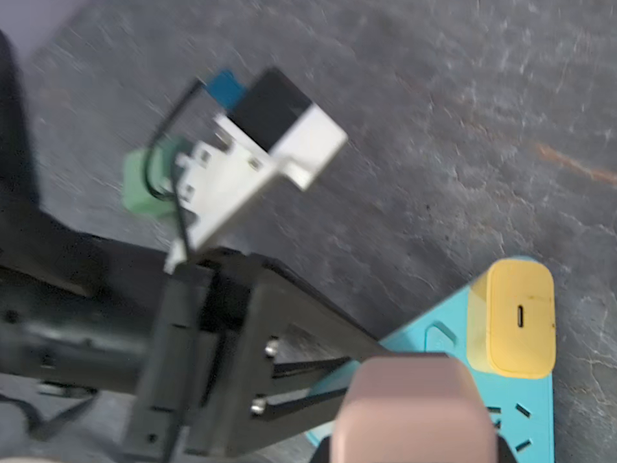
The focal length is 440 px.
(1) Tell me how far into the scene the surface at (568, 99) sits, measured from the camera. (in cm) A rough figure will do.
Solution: Looks like 24 cm.
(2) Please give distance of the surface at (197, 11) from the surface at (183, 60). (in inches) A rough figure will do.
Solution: Roughly 2 in.
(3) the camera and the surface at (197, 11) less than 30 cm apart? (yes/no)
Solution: No.
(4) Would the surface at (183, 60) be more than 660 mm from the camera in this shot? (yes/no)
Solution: No.
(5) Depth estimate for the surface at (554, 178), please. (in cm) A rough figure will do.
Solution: It's 23 cm away.
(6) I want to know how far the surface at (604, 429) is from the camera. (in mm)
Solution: I'd estimate 195 mm.
